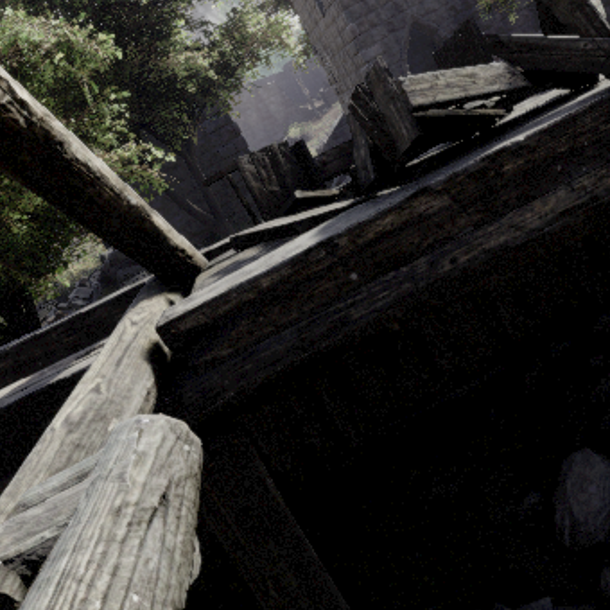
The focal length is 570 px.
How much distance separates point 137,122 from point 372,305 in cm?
1064

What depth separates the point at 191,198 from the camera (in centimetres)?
1928

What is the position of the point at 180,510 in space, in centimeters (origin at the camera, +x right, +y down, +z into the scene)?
(-39, 66, 187)

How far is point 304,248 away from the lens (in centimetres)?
373

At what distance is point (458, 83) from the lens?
3739 mm

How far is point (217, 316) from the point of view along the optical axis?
12.3 ft

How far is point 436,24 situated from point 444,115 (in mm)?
17405

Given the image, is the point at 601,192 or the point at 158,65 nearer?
the point at 601,192

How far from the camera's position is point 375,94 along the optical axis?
12.4 ft

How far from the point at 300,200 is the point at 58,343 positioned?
10.5ft

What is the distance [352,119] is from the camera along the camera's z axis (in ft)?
13.6

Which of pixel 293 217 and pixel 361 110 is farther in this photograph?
pixel 293 217

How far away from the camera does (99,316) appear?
622 cm

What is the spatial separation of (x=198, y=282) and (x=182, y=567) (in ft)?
12.4

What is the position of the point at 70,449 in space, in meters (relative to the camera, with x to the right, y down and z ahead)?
(-0.95, 0.60, 2.47)

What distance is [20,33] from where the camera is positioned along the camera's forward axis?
6.79 m

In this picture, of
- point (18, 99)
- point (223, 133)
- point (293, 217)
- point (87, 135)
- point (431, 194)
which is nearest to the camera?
point (18, 99)

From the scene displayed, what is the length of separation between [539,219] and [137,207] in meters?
2.90

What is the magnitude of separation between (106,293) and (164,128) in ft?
23.0

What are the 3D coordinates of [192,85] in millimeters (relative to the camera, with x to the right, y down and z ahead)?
(-2133, -4301, 11954)

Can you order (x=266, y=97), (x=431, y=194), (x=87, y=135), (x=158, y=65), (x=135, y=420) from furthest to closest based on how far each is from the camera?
1. (x=266, y=97)
2. (x=158, y=65)
3. (x=87, y=135)
4. (x=431, y=194)
5. (x=135, y=420)

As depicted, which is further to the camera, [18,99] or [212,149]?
[212,149]

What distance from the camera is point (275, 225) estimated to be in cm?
431
